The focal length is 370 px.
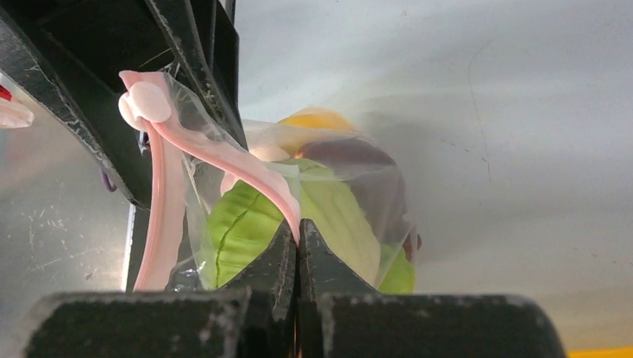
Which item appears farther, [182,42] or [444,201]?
[444,201]

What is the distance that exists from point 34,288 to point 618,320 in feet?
2.309

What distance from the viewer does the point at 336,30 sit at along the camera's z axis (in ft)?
1.590

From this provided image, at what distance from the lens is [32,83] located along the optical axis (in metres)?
0.139

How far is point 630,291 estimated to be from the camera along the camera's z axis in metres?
0.335

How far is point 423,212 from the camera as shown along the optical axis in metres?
0.399

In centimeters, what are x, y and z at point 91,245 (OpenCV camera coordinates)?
(-31.7, 9.4, 50.7)

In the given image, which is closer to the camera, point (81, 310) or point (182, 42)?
point (81, 310)

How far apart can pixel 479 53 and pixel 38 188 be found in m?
0.661

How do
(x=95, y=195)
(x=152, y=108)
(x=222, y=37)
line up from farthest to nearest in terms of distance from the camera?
(x=95, y=195)
(x=222, y=37)
(x=152, y=108)

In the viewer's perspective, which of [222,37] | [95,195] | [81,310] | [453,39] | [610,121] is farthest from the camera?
[95,195]

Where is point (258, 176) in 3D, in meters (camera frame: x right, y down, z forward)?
(-0.020, -0.001, 0.126)

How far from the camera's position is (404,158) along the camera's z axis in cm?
41.9

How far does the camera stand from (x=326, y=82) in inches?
18.51

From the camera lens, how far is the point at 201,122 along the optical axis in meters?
0.139

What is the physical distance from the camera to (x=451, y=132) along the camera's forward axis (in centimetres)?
41.1

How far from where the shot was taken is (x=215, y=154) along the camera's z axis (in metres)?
0.131

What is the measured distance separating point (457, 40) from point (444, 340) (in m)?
0.466

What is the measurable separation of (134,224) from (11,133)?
0.342 meters

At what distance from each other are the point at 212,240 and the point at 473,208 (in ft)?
1.015

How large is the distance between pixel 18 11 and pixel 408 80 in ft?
1.240

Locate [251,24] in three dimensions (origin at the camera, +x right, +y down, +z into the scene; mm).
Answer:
(-93, -221, 528)

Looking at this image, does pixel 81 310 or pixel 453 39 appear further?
pixel 453 39
